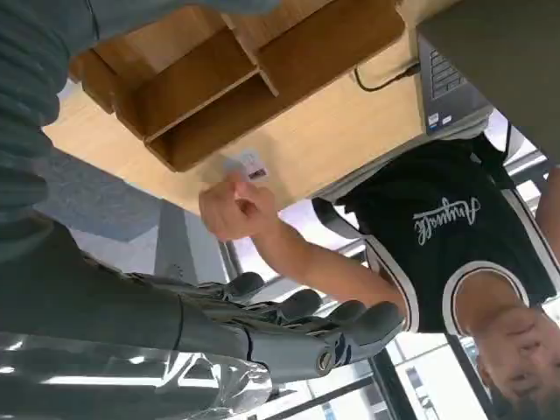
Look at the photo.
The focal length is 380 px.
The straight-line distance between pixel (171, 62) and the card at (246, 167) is 0.285 m.
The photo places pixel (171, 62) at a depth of 0.288 m.
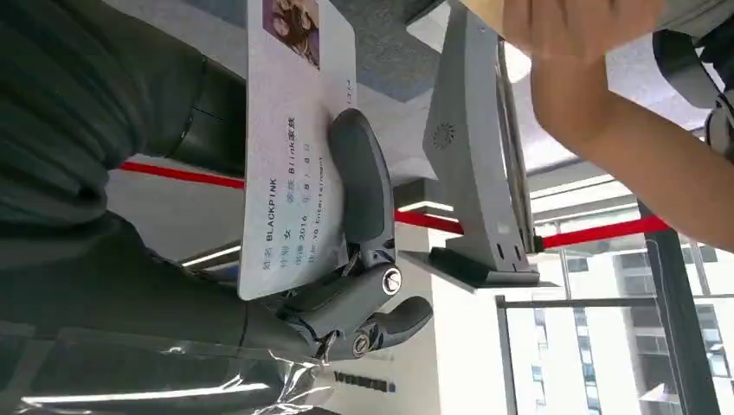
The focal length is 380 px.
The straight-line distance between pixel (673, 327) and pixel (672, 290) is 0.248 m.
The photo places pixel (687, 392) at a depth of 2.415 m.
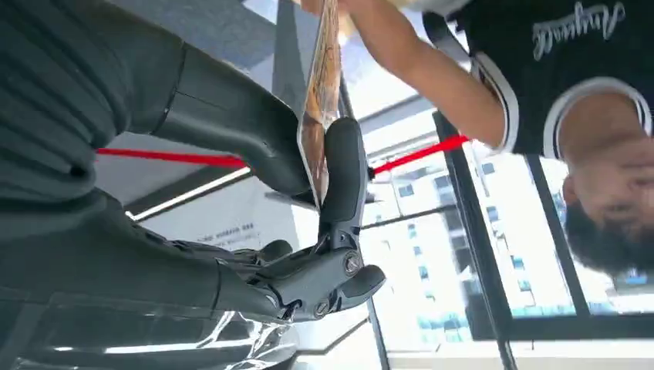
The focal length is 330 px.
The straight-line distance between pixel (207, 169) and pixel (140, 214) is 1.620 m.
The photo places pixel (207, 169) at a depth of 4.279 m.
